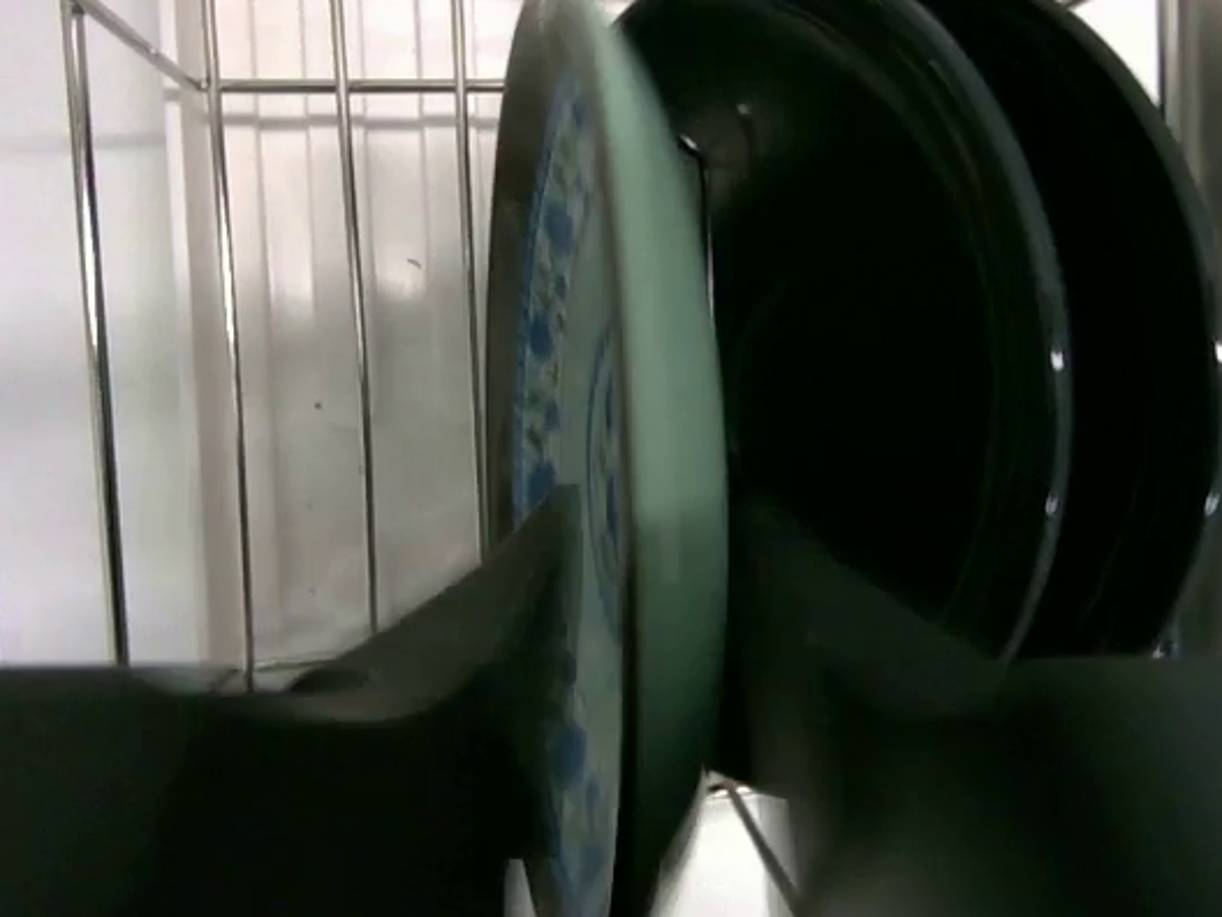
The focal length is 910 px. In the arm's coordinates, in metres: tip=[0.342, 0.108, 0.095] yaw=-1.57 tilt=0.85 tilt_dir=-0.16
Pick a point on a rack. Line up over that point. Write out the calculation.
Rack: at (350, 156)
Where the gripper would land: (659, 507)
Error right in the picture ≈ -0.063 m
Error up in the picture ≈ 0.075 m
Picture right, in the arm's axes = (cos(yaw), sin(yaw)) = (cos(-1.57), sin(-1.57)) = (0.001, -1.000)
Picture up, in the arm's axes = (-sin(yaw), cos(yaw)) = (1.000, 0.001)
Move = error right × picture right + error up × picture up = -0.063 × (0.001, -1.000) + 0.075 × (1.000, 0.001) = (0.075, 0.063) m
Goal = tip + move = (0.342, 0.108) + (0.075, 0.063) = (0.417, 0.171) m
Distance to move = √(0.075² + 0.063²) = 0.098 m
Lined up before the move (within 0.02 m)? 0.098 ≥ 0.02, so no
